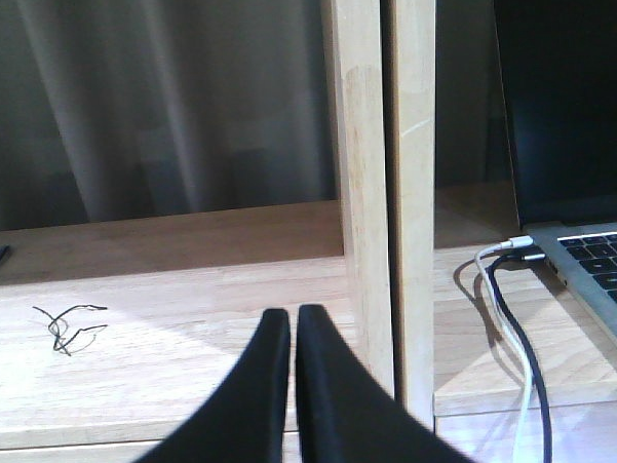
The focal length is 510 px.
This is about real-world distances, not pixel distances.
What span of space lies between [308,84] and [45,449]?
0.445 meters

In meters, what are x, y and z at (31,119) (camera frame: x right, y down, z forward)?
(-0.338, -0.137, 0.612)

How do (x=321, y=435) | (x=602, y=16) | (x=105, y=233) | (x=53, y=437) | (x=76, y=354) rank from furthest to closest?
(x=105, y=233)
(x=602, y=16)
(x=76, y=354)
(x=53, y=437)
(x=321, y=435)

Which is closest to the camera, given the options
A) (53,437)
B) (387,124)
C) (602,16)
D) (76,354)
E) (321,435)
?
(321,435)

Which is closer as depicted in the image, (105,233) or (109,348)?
(109,348)

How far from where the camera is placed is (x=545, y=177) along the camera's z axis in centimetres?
45.3

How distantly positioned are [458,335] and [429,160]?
0.165 metres

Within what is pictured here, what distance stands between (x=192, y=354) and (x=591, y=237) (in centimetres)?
33.0

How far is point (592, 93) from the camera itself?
446 mm

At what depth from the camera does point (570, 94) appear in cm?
44.6

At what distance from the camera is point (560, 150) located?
451mm

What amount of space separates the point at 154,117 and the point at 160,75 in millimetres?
52

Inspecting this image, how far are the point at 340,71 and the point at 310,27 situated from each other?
0.374 m

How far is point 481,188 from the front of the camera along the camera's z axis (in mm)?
564

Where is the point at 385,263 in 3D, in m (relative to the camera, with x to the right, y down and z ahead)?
(0.040, 0.017, 0.268)

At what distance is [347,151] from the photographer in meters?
0.242

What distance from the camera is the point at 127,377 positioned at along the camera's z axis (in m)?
0.353

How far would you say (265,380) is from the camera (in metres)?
0.085

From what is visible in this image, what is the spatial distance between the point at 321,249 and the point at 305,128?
0.202 m

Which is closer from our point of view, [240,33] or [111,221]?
[240,33]

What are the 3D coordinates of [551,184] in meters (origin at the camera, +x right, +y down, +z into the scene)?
(0.212, -0.042, 0.454)

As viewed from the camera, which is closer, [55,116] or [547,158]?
[547,158]

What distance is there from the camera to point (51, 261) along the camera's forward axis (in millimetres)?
514
